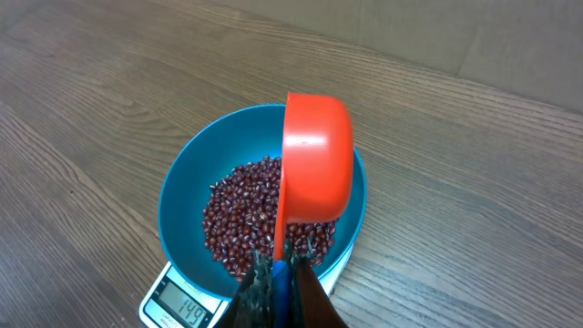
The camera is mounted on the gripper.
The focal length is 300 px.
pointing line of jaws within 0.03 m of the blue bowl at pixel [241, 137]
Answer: nope
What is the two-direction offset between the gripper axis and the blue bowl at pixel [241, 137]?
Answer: left 0.048 m; down 0.027 m
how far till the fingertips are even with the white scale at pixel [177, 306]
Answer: 0.127 m
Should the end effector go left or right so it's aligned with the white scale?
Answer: left
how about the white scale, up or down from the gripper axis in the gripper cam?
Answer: down
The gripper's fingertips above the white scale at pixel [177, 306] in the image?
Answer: yep
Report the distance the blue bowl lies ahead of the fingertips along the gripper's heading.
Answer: 0.205 m
